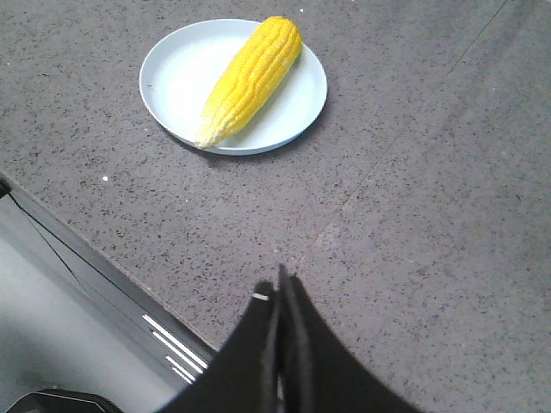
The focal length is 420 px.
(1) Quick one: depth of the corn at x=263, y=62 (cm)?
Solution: 40.6 cm
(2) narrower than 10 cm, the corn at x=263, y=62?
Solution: Yes
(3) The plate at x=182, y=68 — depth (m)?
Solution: 0.450 m
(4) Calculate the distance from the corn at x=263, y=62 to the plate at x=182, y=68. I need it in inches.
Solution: 3.8 in
